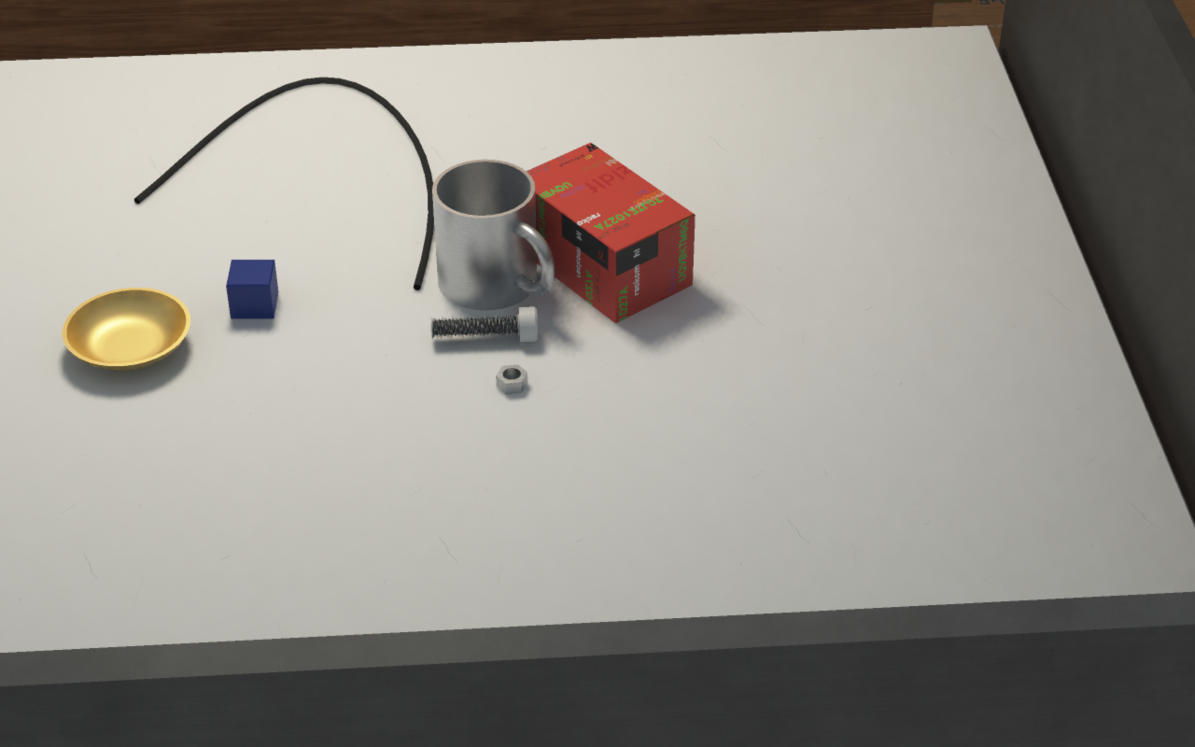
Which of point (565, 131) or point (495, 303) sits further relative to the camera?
point (565, 131)

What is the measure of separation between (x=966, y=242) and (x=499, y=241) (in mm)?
364

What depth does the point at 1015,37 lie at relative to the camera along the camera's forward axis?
1825 millimetres

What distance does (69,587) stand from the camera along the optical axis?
1324 millimetres

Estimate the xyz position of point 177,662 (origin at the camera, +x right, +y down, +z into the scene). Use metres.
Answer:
(-0.184, 0.127, 0.931)

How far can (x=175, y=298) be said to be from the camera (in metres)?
1.519

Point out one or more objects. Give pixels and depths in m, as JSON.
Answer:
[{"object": "cube", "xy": [252, 288], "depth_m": 1.515}, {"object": "nut", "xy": [509, 374], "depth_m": 1.478}]

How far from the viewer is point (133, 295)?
1.528 metres

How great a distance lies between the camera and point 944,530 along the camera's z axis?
4.476ft

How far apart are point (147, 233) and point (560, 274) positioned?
0.322 metres

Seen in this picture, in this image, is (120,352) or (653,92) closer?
(120,352)

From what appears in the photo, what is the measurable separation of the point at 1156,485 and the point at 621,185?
17.21 inches

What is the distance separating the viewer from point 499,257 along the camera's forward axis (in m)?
1.513

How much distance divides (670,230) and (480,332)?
0.507 feet

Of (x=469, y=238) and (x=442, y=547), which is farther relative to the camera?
(x=469, y=238)

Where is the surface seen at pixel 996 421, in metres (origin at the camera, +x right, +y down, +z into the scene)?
(0.273, 0.033, 1.447)

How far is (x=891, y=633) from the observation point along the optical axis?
0.944m

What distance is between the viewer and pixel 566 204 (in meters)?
1.531
